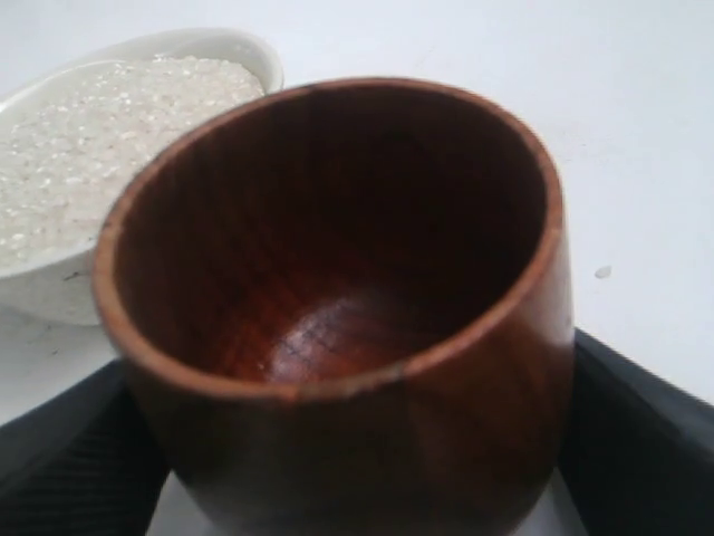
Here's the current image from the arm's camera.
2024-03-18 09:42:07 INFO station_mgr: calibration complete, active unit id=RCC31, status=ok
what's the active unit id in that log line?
the active unit id is RCC31.
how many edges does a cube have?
a cube has 12 edges.
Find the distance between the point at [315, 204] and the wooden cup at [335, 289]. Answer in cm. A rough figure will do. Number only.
2
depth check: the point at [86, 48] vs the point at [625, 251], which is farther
point at [86, 48]
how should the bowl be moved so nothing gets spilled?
keep it level and move it slowly, since it's filled with loose grains that could tip out.
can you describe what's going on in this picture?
a dark reddish-brown cup with a wood grain look is up close in the middle, between two dark gripper fingers, and it looks empty. behind it on the left is a white bowl full of small pale grains that look like rice. everything is over a plain white surface, with a stray speck on the right.
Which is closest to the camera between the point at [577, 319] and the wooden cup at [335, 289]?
wooden cup at [335, 289]
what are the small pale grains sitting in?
they're in a white bowl at the upper left.
